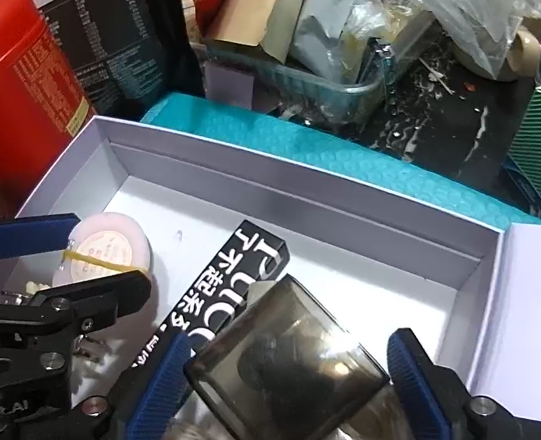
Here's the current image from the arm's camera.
Out of the spot at pixel x=293, y=78 and the spot at pixel x=431, y=311, the one further from the camera is the spot at pixel x=293, y=78.
Measured from the camera, the spot at pixel x=520, y=103 is 0.239 metres away.
The picture puts the spot at pixel x=202, y=122 at a depth of 0.249 metres.
Taking depth into account, the spot at pixel x=501, y=282 and the spot at pixel x=520, y=103 are 0.220 metres apart.
Of the spot at pixel x=402, y=164 and the spot at pixel x=318, y=381, the one in front from the camera's view is the spot at pixel x=318, y=381.
The range from the camera to the spot at pixel x=501, y=282 is 0.104 metres.
Measured point to point, the spot at pixel x=431, y=311 and the spot at pixel x=402, y=164 are 0.088 metres apart.
